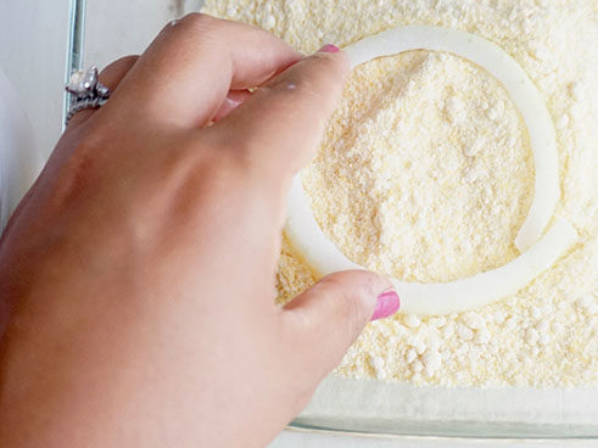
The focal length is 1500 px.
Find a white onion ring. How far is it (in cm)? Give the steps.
Pixel: (537, 213)
Opposite edges: (440, 313), (476, 35)
Size in pixels = sqrt((476 - 440)^2 + (313 - 35)^2) = 280 px
Actual size ≈ 8.2 cm
Depth = focal length * actual size / size in pixels = 1500 * 8.2 / 280 = 43.9 cm
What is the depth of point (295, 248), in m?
0.440
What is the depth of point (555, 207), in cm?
44.0
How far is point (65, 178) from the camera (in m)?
0.375
